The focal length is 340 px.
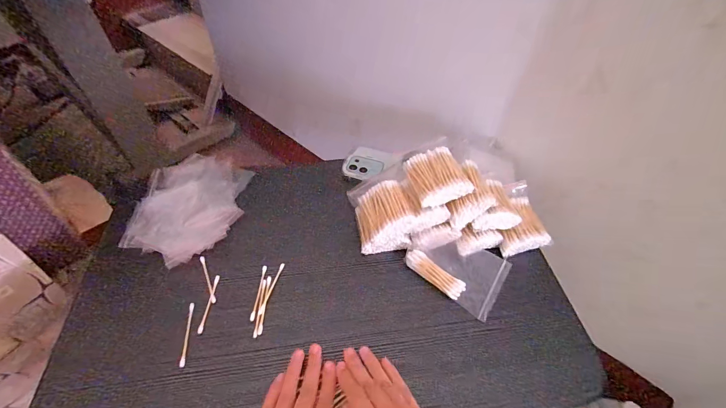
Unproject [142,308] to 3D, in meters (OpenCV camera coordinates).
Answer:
(-0.250, 0.118, 0.380)

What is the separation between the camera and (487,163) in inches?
20.80

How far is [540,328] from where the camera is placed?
39.7 centimetres

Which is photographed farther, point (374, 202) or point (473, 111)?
point (473, 111)

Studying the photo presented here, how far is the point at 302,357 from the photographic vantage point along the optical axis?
35.6 centimetres

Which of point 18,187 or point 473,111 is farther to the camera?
point 473,111

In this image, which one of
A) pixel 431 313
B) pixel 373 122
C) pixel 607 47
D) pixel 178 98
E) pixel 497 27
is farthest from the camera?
pixel 178 98

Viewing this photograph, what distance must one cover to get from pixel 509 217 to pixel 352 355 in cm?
25.5

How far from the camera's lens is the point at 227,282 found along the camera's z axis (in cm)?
41.6

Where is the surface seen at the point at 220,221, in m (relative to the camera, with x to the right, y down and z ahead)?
(-0.197, 0.025, 0.463)

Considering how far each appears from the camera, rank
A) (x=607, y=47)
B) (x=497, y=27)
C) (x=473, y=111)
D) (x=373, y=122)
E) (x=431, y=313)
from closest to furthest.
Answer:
(x=431, y=313) < (x=607, y=47) < (x=497, y=27) < (x=473, y=111) < (x=373, y=122)

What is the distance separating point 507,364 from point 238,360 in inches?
11.83

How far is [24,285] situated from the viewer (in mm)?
465

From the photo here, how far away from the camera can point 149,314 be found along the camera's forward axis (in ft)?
1.238

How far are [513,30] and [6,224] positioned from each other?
2.713 feet

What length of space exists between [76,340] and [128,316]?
0.154ft

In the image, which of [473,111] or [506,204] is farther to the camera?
[473,111]

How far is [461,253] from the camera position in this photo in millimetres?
440

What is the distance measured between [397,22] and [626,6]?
0.395 meters

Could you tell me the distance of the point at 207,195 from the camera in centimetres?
48.3

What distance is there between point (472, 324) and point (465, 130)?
1.455 ft

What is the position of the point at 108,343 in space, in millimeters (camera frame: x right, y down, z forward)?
(-264, 145, 348)

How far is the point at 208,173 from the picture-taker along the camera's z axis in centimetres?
50.8
